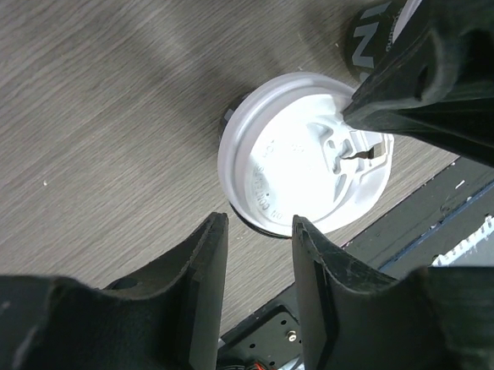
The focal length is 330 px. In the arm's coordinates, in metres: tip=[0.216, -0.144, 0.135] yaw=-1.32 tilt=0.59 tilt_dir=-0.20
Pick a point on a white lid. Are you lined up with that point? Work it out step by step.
White lid: at (287, 138)
Going straight down, the gripper lands at: (252, 211)
Gap right in the image ≈ 0.015 m
Gap up in the image ≈ 0.035 m
Image right, in the arm's axes = (cos(yaw), sin(yaw)) = (cos(-1.32), sin(-1.32)) = (0.248, -0.969)
Image up, in the arm's axes = (-sin(yaw), cos(yaw)) = (0.969, 0.248)
Move = gap right × image right + gap up × image up = 0.015 × (0.248, -0.969) + 0.035 × (0.969, 0.248) = (0.038, -0.006) m
Target = tip + move = (0.216, -0.144) + (0.038, -0.006) = (0.254, -0.150) m
Distance to move = √(0.038² + (-0.006)²) = 0.038 m
Lined up (within 0.02 m)? 0.038 ≥ 0.02, so no
